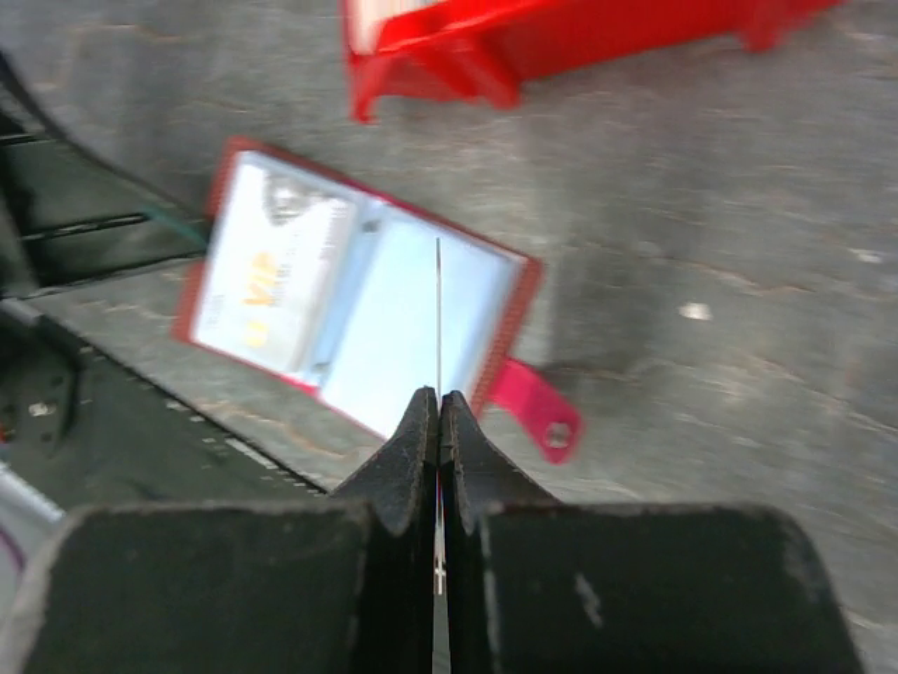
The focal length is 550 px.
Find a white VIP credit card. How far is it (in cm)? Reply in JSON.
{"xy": [285, 223], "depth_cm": 25.2}
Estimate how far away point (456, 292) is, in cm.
23.3
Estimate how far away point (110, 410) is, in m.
0.332
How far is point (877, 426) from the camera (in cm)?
18.8
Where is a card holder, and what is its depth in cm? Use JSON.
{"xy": [313, 291], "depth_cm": 25.5}
